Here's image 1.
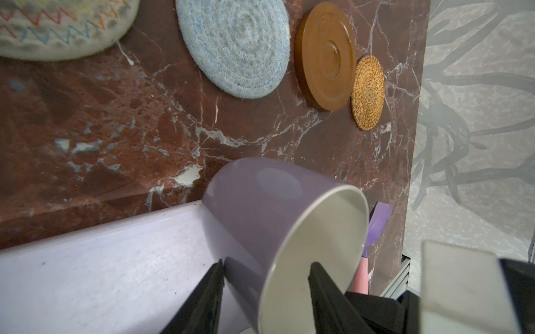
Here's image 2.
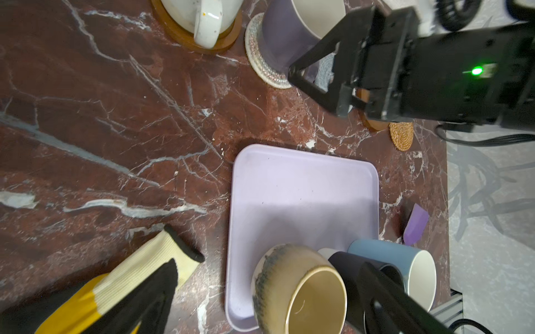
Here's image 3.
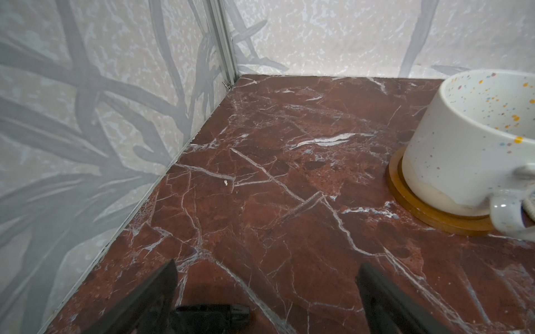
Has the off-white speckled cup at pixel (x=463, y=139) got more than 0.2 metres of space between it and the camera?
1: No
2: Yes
1
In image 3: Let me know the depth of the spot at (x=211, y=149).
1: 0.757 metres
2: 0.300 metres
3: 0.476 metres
2
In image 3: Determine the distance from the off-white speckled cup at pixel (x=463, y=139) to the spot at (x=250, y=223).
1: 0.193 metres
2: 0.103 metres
1
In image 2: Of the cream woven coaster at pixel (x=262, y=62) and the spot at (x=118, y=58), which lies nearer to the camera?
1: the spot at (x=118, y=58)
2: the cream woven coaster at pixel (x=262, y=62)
1
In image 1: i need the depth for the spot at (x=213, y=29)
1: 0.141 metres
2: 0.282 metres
1
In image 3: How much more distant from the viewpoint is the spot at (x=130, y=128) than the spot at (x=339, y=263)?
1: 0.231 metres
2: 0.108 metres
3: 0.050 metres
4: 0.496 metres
2
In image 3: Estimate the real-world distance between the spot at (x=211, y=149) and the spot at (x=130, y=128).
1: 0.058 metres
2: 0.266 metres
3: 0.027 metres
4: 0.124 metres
4
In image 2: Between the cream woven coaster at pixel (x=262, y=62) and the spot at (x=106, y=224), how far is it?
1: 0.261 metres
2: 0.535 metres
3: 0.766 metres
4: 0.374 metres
1
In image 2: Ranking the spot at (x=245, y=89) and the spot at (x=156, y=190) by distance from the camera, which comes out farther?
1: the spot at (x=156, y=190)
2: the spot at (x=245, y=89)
2
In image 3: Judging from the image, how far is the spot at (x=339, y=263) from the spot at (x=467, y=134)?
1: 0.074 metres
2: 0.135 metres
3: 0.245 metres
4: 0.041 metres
2
